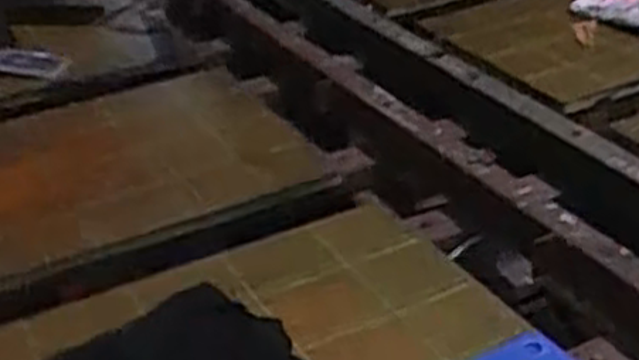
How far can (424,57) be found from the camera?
4.712 ft

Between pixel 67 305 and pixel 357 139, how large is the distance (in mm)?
397

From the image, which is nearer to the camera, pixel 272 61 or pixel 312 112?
pixel 312 112

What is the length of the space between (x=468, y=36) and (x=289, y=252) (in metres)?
0.724

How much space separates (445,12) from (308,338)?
848 mm

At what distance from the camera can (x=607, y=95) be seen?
1379mm

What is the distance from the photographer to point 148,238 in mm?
1185

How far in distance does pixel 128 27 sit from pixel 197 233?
2.386 ft

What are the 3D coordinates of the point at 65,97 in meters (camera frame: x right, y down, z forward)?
(-0.376, -0.125, 1.604)

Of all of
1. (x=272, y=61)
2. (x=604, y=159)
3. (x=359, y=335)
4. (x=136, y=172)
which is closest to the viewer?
(x=359, y=335)

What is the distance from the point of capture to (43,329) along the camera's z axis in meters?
1.045

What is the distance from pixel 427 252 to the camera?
43.10 inches

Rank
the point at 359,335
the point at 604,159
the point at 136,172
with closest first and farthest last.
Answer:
the point at 359,335 → the point at 604,159 → the point at 136,172

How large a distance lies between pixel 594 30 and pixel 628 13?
0.182 ft

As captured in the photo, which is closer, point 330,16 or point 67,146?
point 67,146

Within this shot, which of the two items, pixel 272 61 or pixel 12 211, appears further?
pixel 272 61

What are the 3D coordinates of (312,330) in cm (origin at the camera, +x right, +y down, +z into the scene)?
(-0.6, 14.1, 99.4)

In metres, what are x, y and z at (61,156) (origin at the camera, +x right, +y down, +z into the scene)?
(-0.324, -0.031, 1.367)

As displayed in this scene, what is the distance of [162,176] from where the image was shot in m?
1.286

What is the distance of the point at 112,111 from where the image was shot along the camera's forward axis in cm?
143.0

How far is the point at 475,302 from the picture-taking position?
1004mm

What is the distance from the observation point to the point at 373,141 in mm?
1285

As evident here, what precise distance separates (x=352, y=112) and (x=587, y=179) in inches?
12.08
